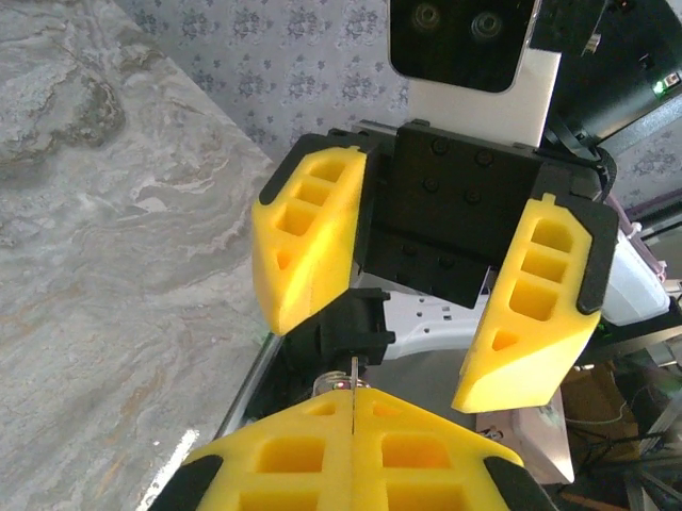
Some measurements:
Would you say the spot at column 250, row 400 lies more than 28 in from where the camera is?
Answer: Nope
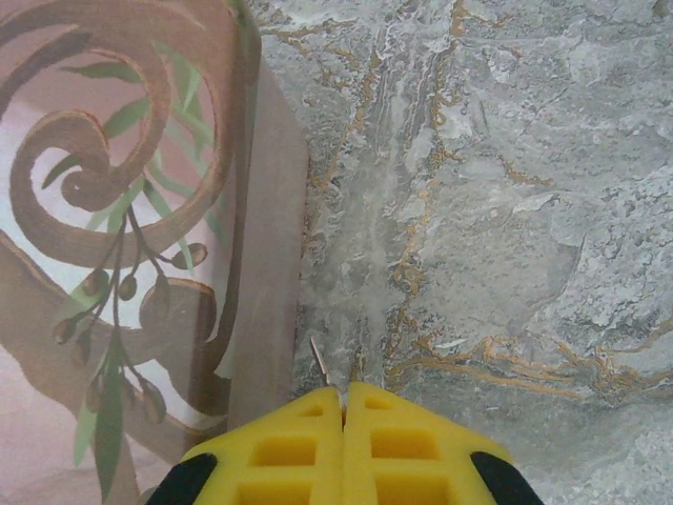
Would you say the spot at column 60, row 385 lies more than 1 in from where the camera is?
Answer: Yep
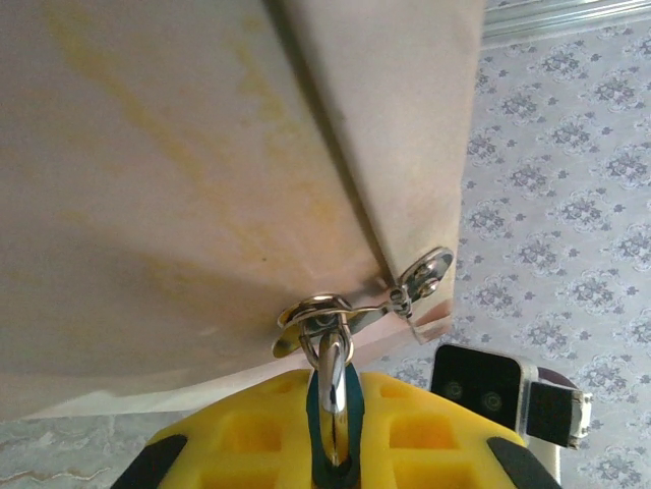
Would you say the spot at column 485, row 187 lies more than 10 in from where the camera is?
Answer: Yep
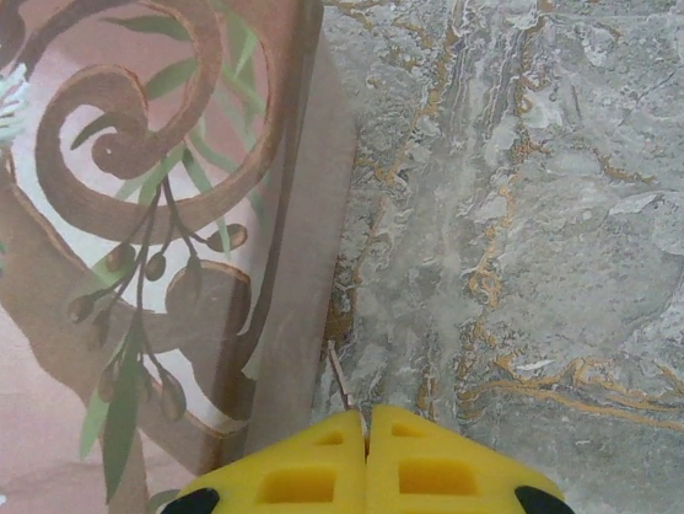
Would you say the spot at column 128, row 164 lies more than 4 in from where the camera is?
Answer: Nope
